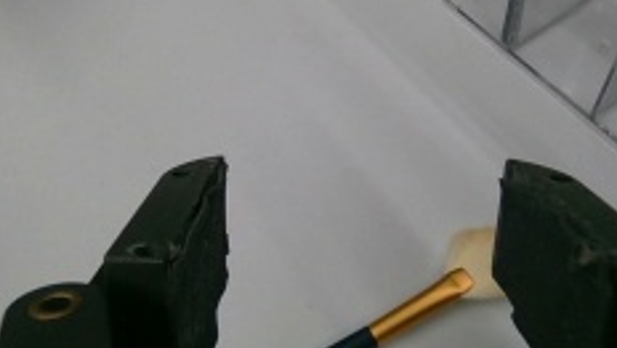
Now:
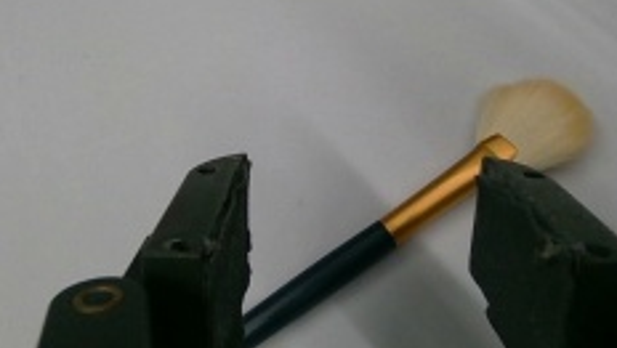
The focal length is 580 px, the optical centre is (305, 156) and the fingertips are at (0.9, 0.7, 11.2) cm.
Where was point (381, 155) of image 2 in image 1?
[365, 279]
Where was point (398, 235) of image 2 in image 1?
[380, 339]
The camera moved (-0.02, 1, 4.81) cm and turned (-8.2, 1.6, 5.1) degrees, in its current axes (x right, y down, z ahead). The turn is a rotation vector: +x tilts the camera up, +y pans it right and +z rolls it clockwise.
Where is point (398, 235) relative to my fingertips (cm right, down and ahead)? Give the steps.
Same point in image 1: (380, 339)
Lens distortion: small
Without the rotation = (380, 339) rotated by (8.2, -1.6, -5.1) degrees = (373, 244)
Disparity in x = 373 - 398 = -25 px
Pixels from centre = 373 - 305 = 68 px
Depth = (focal length × move right - pixels from centre × move ahead) / disparity = (580 × (-0.02) - 68 × 4.81) / (-25) = (-11.6 - 327.08) / (-25) = -338.68 / (-25) = 13.5 cm
Right of the camera = (x - centre x) × depth / focal length = (398 - 305) × 13.5 / 580 = 2.2 cm
Down from the camera = (y - centre y) × depth / focal length = (235 - 156) × 13.5 / 580 = 1.8 cm
From the fingertips = (right, down, depth) - fingertips = (2.2, 1.8, 13.5) - (0.9, 0.7, 11.2) = (1.3, 1.1, 2.3) cm
Between the fingers? no
